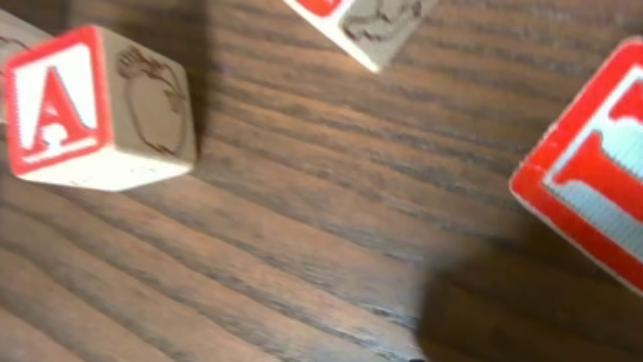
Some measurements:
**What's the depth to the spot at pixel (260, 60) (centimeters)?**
14.0 centimeters

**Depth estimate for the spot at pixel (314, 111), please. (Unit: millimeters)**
132 millimeters

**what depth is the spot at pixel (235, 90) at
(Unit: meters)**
0.142 meters

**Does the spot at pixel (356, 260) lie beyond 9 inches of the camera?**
nope

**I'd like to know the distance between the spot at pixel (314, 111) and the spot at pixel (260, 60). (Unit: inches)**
0.8 inches

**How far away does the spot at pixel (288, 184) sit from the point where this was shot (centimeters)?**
13.2 centimeters

